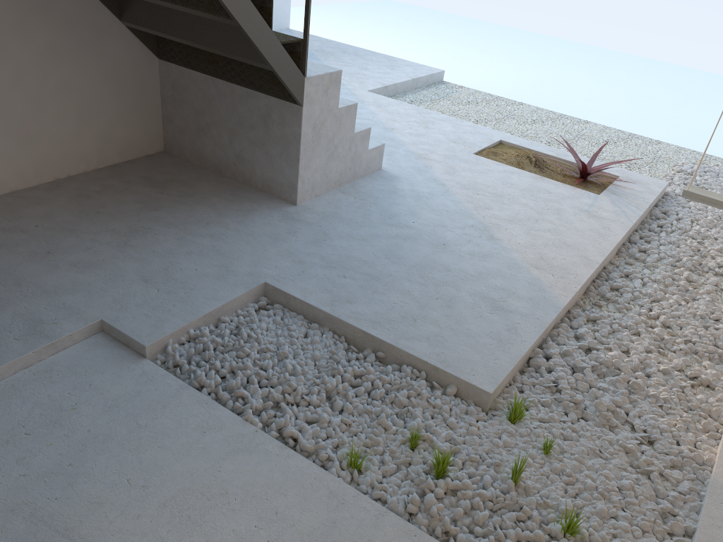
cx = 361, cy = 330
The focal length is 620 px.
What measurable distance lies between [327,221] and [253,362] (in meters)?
1.30

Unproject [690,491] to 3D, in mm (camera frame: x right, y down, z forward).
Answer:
(1210, 595, 2295)

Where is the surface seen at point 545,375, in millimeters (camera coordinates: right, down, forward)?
(799, 199, 2708)

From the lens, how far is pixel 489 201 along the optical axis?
4.12m

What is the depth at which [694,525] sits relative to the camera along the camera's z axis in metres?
2.16

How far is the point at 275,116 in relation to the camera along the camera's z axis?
351cm

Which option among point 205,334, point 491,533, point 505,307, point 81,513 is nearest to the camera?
point 81,513

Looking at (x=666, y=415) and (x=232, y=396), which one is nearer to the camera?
(x=232, y=396)

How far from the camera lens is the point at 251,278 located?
2977 millimetres

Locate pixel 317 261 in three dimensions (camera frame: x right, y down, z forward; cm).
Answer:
(-23, -35, 319)

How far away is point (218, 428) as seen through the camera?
223 centimetres

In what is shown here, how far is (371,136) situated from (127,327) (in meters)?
3.01

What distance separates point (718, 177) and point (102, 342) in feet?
17.2

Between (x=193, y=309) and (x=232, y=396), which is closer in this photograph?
(x=232, y=396)

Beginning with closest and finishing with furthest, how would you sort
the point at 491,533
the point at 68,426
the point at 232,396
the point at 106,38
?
the point at 491,533 → the point at 68,426 → the point at 232,396 → the point at 106,38

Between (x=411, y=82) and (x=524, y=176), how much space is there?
8.73ft

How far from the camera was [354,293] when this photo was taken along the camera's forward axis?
2.97 metres

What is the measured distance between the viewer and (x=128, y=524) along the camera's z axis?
187cm

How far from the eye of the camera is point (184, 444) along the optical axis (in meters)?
2.15

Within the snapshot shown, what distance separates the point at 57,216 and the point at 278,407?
175 cm

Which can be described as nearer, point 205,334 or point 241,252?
point 205,334

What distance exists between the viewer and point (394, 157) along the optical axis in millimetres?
4592

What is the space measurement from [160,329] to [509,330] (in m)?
1.54
